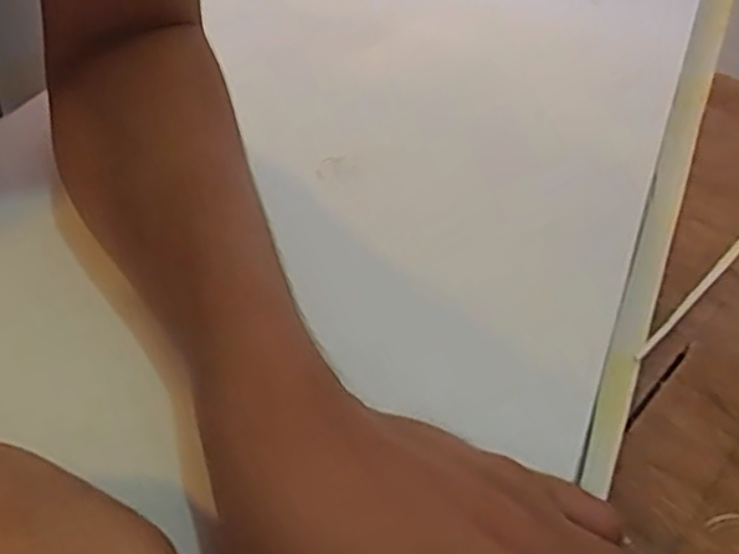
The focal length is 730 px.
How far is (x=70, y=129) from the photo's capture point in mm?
336

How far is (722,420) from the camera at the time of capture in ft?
1.026

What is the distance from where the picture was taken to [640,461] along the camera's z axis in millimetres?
297

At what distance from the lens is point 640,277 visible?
0.358m

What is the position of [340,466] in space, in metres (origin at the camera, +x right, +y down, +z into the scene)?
(-0.009, 0.054, 0.222)

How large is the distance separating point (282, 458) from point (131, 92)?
0.193 m

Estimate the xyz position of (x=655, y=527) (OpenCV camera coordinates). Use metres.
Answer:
(0.104, 0.089, 0.281)

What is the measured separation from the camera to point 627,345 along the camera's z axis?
1.074ft

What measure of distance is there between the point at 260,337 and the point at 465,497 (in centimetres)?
8.5

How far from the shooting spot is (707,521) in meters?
0.282

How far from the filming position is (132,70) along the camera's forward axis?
1.099ft

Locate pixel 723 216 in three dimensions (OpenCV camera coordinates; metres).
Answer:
(0.189, -0.034, 0.396)

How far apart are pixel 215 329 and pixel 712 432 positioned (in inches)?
8.05

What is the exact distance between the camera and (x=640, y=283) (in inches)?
13.98

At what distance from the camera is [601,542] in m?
0.236
